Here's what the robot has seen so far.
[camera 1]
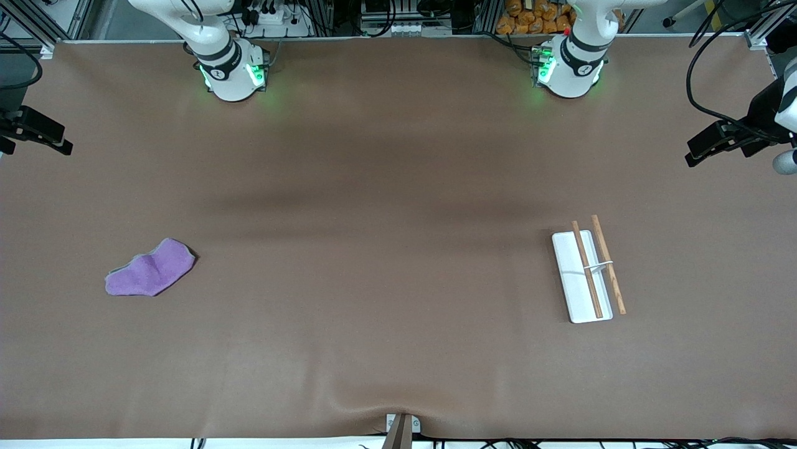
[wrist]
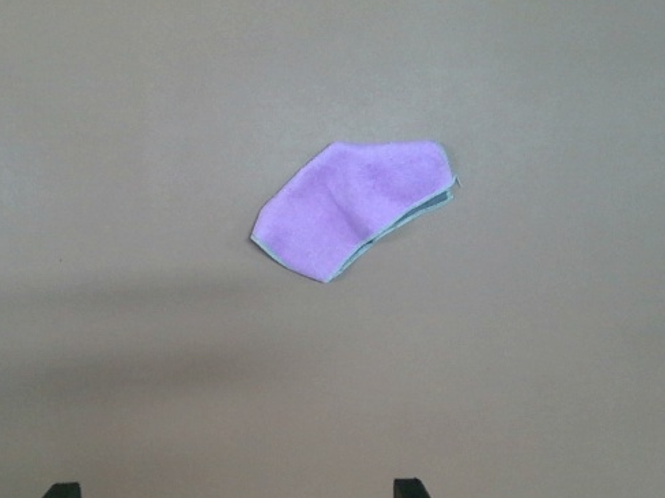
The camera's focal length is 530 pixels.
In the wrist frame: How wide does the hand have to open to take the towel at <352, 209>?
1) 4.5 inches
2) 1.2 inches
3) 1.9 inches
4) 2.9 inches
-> 1
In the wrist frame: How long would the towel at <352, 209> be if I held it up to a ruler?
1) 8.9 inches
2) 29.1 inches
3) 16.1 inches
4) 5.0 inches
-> 1
